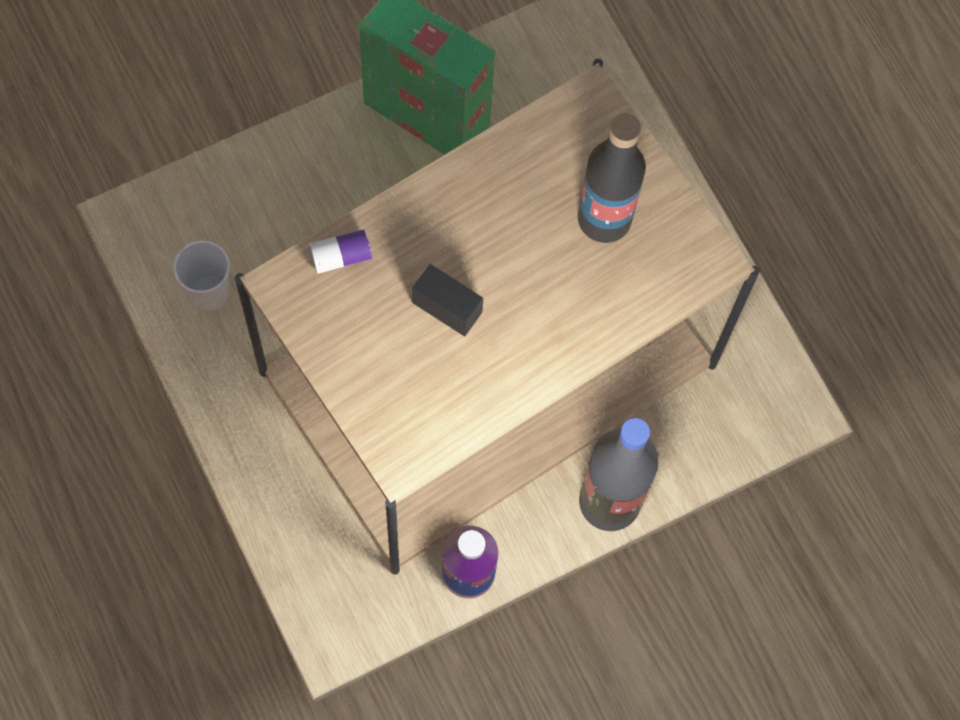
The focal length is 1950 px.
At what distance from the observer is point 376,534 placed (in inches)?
91.89

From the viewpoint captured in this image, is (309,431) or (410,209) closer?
(410,209)

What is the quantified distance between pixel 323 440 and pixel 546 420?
0.895ft

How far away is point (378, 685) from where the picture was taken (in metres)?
2.92

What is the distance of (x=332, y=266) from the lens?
2.08 m

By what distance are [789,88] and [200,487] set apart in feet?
3.85

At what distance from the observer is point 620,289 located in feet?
6.91

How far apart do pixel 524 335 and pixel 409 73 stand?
44.0 cm

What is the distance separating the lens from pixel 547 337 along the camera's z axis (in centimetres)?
208.6

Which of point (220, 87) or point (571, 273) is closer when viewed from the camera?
point (571, 273)

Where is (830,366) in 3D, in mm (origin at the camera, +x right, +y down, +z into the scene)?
(557, 10, 3101)

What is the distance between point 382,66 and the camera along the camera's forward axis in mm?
2389

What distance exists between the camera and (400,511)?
2.34 meters

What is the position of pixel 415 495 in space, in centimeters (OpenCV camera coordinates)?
(-7.8, 16.3, 235.0)

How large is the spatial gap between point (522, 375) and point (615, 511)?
27.5cm

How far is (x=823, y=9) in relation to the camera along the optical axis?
3.30 metres

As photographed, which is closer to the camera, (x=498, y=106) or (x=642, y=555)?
(x=498, y=106)
